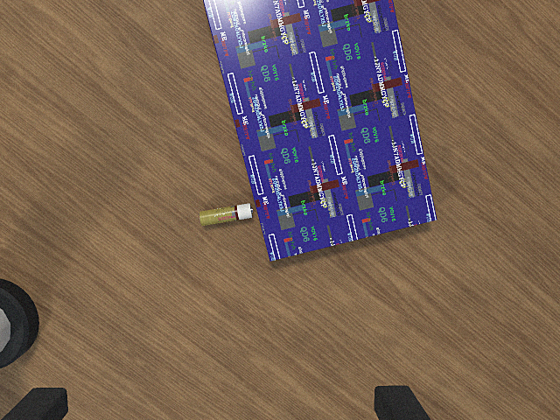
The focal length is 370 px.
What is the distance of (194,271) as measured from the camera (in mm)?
374

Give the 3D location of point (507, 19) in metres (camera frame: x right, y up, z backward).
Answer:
(0.213, 0.179, -0.360)

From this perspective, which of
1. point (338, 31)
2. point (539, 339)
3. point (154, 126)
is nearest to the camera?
point (338, 31)

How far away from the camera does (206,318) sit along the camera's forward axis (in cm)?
38.0

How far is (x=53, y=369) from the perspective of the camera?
378 mm

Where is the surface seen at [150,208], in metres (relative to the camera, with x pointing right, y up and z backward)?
(-0.129, 0.001, -0.364)

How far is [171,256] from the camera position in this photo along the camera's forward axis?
0.371 metres

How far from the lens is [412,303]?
15.29 inches

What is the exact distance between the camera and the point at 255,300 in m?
0.380

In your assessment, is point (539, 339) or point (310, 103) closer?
point (310, 103)

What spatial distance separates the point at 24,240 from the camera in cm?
36.2

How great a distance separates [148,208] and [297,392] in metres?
0.245

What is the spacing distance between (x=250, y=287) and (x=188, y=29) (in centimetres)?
25.7

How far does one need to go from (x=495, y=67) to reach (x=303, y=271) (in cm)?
26.9

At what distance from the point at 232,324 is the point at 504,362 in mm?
287

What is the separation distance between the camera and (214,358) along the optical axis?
385 mm

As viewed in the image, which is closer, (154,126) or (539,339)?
(154,126)
